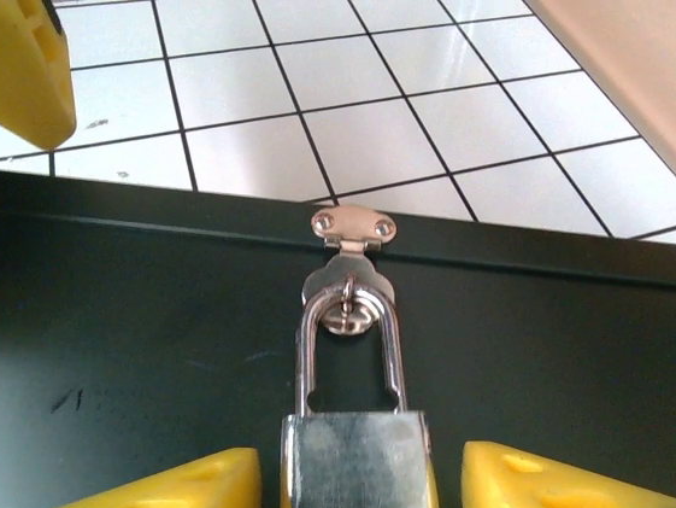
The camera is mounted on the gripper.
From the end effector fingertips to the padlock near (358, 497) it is 0.9 centimeters.
